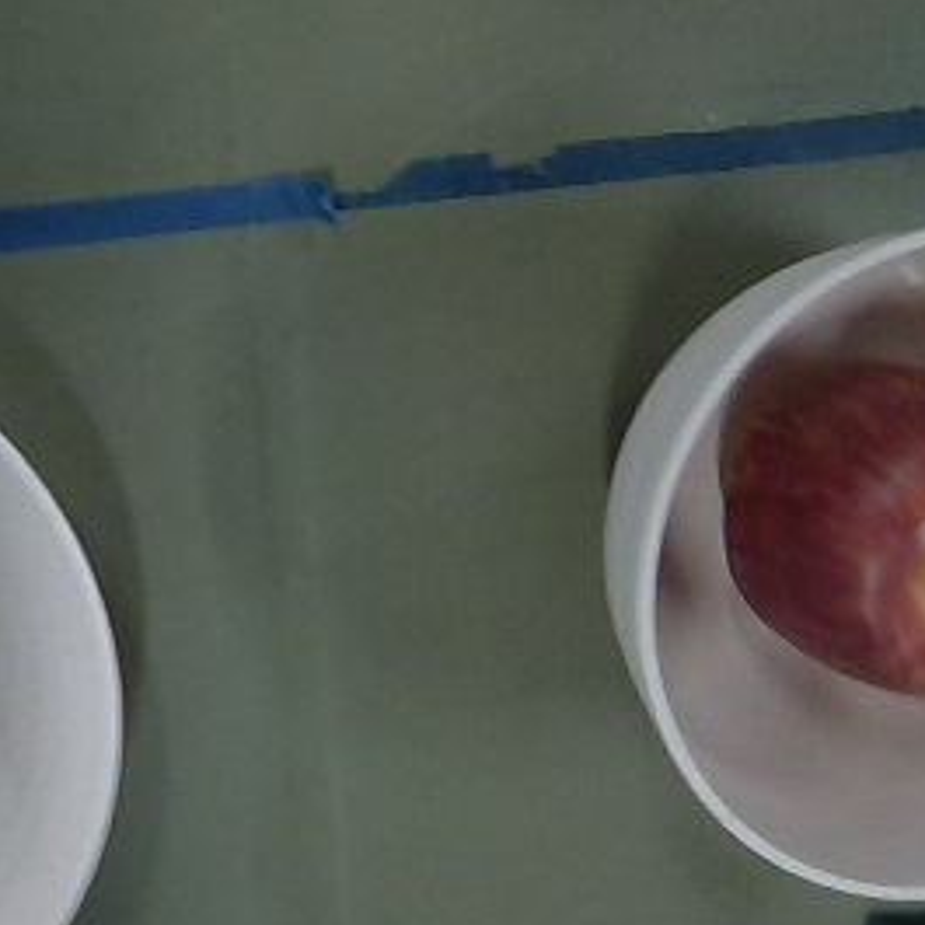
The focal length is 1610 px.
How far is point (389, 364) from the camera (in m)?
0.380
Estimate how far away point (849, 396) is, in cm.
36.8
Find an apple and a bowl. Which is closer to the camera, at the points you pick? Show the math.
Apple: at (902, 525), depth: about 34.6 cm
Bowl: at (870, 794), depth: about 38.0 cm
Comparison: 34.6 < 38.0
Answer: apple
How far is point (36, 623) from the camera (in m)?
0.360
